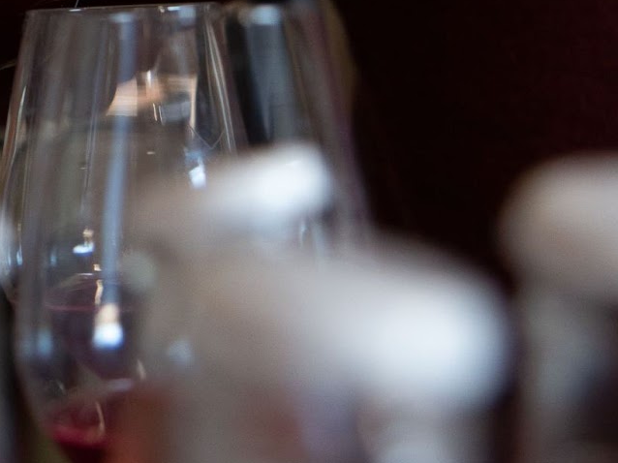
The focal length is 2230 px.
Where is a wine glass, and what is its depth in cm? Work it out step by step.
Pixel: (91, 191)
Edge pixels: (53, 442), (138, 9)
Size in the image = √((138 - 53)² + (442 - 9)²) = 441 px
Real size ≈ 10.4 cm
Depth = focal length × real size / size in the image = 2230 × 10.4 / 441 = 52.6 cm
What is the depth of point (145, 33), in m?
0.530
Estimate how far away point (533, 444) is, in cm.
38.3
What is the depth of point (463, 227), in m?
0.902
